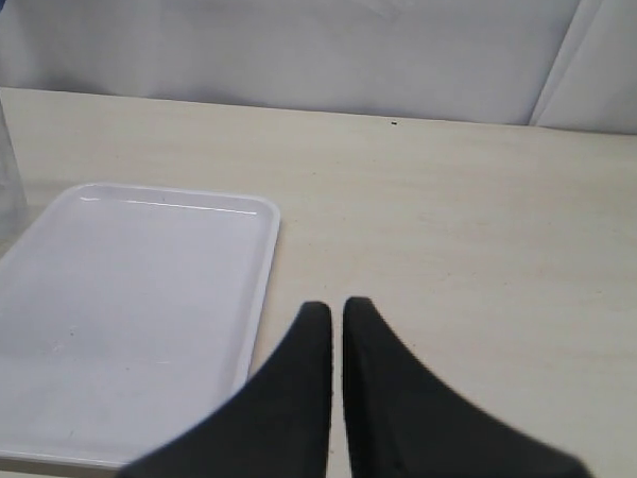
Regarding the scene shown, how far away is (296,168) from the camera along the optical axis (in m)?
0.551

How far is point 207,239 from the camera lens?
1.434 ft

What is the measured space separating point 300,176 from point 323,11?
0.721ft

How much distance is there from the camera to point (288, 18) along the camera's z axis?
2.024ft

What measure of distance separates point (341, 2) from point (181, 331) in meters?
0.440

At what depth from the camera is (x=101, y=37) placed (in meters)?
0.630

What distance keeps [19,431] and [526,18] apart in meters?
0.632

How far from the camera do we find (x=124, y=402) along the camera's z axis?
1.004 ft

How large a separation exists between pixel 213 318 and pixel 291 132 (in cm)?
31.4

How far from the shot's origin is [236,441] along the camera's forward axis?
6.3cm

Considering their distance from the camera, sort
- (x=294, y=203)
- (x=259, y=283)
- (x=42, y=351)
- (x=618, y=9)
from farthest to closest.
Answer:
(x=618, y=9) → (x=294, y=203) → (x=259, y=283) → (x=42, y=351)

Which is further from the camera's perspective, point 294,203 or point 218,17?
point 218,17

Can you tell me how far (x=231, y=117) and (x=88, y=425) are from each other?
42.7 centimetres

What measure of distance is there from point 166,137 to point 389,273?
12.20 inches

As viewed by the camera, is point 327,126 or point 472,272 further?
point 327,126

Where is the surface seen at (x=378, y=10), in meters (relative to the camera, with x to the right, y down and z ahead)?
(0.071, -0.270, 0.610)

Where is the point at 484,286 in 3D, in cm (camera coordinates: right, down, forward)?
(13.2, 3.7, 42.1)

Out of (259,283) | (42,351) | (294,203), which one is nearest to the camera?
(42,351)

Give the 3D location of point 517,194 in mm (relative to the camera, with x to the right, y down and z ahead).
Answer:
(205, -46, 542)

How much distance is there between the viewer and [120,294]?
379 millimetres

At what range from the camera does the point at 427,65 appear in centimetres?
64.5

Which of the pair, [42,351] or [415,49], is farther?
[415,49]

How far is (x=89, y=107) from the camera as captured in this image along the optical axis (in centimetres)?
62.7
